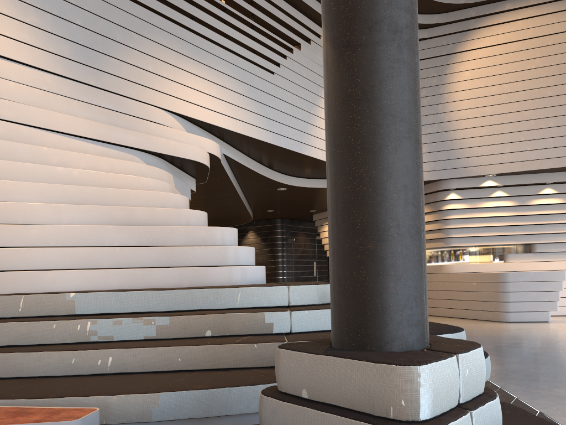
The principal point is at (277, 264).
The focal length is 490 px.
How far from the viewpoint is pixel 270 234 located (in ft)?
49.3

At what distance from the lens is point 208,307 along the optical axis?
3.71 metres

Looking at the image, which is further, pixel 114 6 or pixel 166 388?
pixel 114 6

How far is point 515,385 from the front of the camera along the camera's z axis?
410 centimetres

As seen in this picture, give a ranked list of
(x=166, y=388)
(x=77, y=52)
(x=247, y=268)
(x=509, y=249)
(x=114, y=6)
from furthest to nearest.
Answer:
(x=509, y=249) → (x=114, y=6) → (x=77, y=52) → (x=247, y=268) → (x=166, y=388)

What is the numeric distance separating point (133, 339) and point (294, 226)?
1180 cm

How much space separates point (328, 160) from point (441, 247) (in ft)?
30.1

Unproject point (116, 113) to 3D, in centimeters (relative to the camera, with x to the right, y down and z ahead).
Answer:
(-163, -154, 496)

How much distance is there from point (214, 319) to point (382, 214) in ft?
6.63

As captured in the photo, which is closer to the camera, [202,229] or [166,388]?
[166,388]

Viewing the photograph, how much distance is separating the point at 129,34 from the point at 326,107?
407 cm

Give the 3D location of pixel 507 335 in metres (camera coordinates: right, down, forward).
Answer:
(3.35, 1.02, 7.11)

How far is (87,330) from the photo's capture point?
3367 millimetres

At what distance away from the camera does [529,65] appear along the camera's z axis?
28.4 feet

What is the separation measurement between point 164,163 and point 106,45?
1.31m

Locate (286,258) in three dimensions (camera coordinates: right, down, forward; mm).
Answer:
(269, -203, 15043)

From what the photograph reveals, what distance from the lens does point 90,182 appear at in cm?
437

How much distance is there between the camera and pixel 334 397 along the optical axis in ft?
5.50

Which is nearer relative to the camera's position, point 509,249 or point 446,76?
point 446,76

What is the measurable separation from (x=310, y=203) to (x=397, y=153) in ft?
33.8

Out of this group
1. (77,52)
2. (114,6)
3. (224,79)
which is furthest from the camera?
(224,79)

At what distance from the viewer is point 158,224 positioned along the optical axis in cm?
432

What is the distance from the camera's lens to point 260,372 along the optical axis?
313 centimetres
